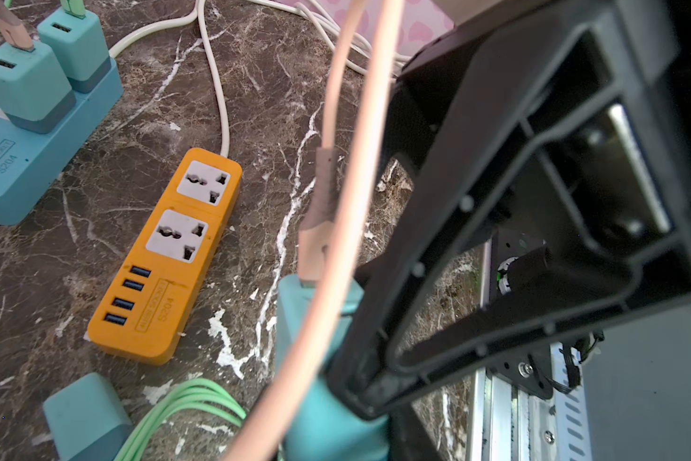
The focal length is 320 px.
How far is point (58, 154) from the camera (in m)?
0.252
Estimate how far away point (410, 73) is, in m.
0.104
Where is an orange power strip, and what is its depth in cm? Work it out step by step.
Position in the image: (167, 280)
Endpoints: (122, 355), (222, 157)
Apparent span = √((222 − 122)² + (355 − 157)²) = 222 px
Actual span ≈ 15.8 cm
Distance from the camera = focal length × actual span / apparent span = 320 × 15.8 / 222 = 22.8 cm
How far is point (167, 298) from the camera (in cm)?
21.6
